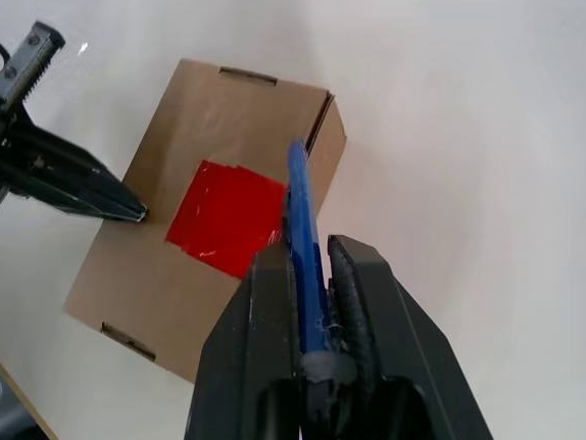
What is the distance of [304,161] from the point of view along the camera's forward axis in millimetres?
117

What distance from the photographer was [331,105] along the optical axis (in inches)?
6.75

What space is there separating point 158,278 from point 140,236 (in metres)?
0.022

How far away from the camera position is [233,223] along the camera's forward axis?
0.530 ft

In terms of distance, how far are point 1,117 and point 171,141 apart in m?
0.070

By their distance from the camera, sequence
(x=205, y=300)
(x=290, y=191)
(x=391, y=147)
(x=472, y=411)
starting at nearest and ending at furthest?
(x=472, y=411) → (x=290, y=191) → (x=205, y=300) → (x=391, y=147)

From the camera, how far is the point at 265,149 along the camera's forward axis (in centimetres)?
16.6

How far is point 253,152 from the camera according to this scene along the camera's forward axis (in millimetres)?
167

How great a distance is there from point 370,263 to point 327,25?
0.751ft

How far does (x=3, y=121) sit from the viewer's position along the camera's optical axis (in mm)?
170

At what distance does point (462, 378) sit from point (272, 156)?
12.1 centimetres

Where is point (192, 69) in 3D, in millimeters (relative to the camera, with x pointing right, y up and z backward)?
(-48, 71, -190)

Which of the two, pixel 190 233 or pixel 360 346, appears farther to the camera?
pixel 190 233

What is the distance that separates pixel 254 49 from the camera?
272mm

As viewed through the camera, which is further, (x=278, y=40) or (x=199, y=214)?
(x=278, y=40)

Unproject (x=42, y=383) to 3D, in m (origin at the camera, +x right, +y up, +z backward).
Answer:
(-0.161, -0.105, -0.257)

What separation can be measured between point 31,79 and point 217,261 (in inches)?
4.72

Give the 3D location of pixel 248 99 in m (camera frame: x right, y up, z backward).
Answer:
(-0.019, 0.052, -0.175)

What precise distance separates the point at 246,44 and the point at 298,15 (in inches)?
1.57

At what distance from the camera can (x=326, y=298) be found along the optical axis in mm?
77

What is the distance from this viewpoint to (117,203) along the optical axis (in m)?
0.171

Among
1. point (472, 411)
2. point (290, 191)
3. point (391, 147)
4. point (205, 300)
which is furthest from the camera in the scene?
point (391, 147)

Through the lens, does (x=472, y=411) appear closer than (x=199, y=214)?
Yes
